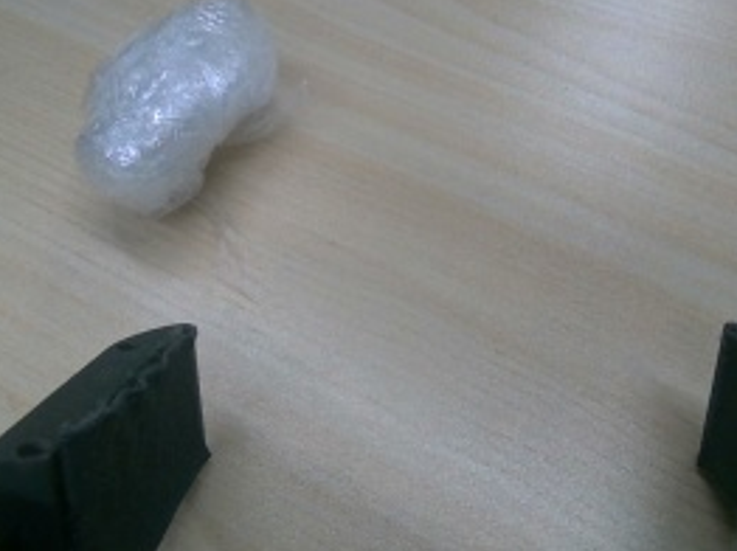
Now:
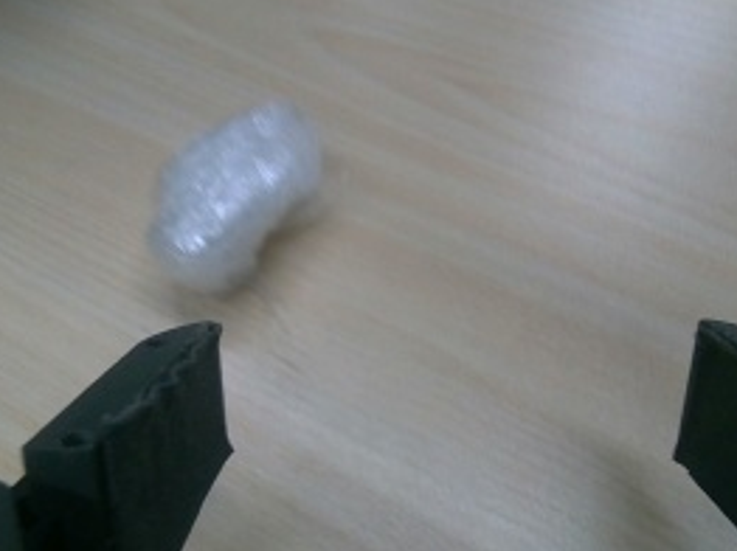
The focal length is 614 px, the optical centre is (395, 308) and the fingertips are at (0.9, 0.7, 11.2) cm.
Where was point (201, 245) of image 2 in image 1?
[135, 158]
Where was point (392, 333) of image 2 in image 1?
[354, 258]
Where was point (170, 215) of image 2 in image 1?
[100, 123]
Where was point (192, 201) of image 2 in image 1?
[125, 106]
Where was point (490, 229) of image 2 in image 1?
[467, 145]
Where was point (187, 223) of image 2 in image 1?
[119, 132]
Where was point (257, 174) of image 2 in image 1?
[202, 78]
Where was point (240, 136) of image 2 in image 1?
[182, 33]
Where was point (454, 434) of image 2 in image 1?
[421, 368]
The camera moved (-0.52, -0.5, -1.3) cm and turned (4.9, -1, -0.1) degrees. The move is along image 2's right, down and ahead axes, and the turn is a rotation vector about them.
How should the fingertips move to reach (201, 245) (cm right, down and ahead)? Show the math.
Same point in image 1: (135, 158)
Lens distortion: small
Without the rotation = (135, 158) rotated by (-4.9, 1, 0.1) degrees = (152, 213)
Disparity in x = 152 - 201 = -49 px
Pixels from centre = 152 - 395 = -243 px
Depth = (focal length * move right - pixels from centre * move ahead) / disparity = (614 * (-0.52) - (-243) * (-1.3)) / (-49) = (-319.28 - 315.9) / (-49) = -635.18 / (-49) = 13.0 cm
Right of the camera = (x - centre x) * depth / focal length = (201 - 395) * 13.0 / 614 = -4.1 cm
Down from the camera = (y - centre y) * depth / focal length = (245 - 308) * 13.0 / 614 = -1.3 cm
Offset = (right, down, depth) - fingertips = (-4.1, -1.3, 13.0) - (0.9, 0.7, 11.2) = (-5.0, -2.0, 1.8) cm
Between the fingers? no
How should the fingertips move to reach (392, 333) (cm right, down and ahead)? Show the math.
Same point in image 1: (354, 258)
Lens distortion: small
Without the rotation = (354, 258) rotated by (-4.9, 1, 0.1) degrees = (365, 311)
Disparity in x = 365 - 392 = -27 px
Pixels from centre = 365 - 395 = -30 px
Depth = (focal length * move right - pixels from centre * move ahead) / disparity = (614 * (-0.52) - (-30) * (-1.3)) / (-27) = (-319.28 - 39) / (-27) = -358.28 / (-27) = 13.3 cm
Right of the camera = (x - centre x) * depth / focal length = (392 - 395) * 13.3 / 614 = -0.1 cm
Down from the camera = (y - centre y) * depth / focal length = (333 - 308) * 13.3 / 614 = 0.5 cm
Offset = (right, down, depth) - fingertips = (-0.1, 0.5, 13.3) - (0.9, 0.7, 11.2) = (-1.0, -0.2, 2.1) cm
Between the fingers? no
